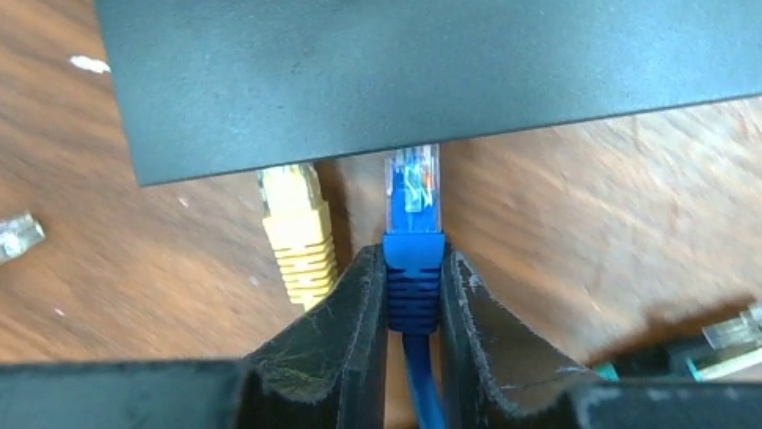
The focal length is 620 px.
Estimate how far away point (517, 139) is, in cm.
14.4
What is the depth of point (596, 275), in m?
0.149
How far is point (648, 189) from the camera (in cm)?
14.3
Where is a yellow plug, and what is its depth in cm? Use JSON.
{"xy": [297, 223], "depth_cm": 13.7}
